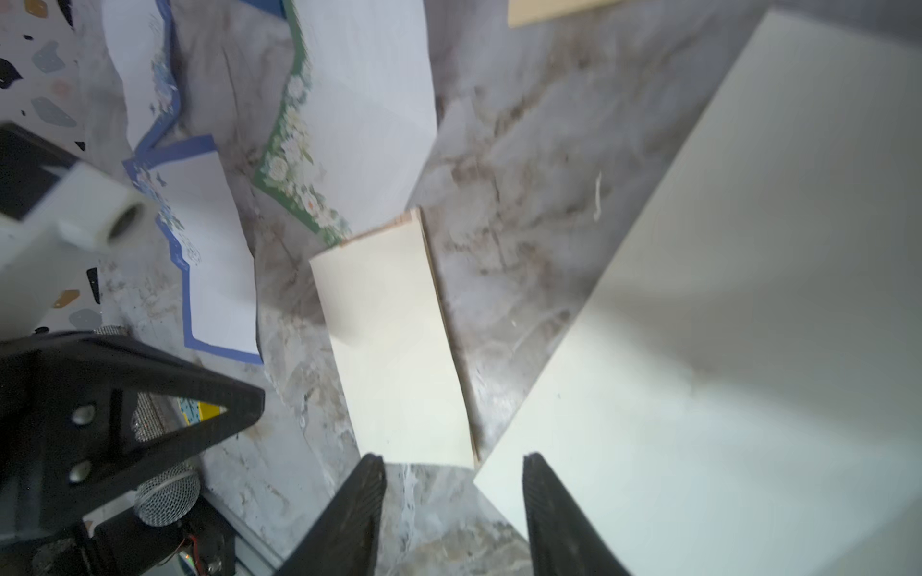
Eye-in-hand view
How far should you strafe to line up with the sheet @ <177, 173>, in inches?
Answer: left 8.5 inches
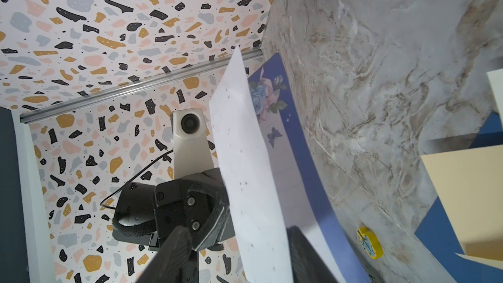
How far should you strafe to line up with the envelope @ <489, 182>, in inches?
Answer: right 9.4 inches
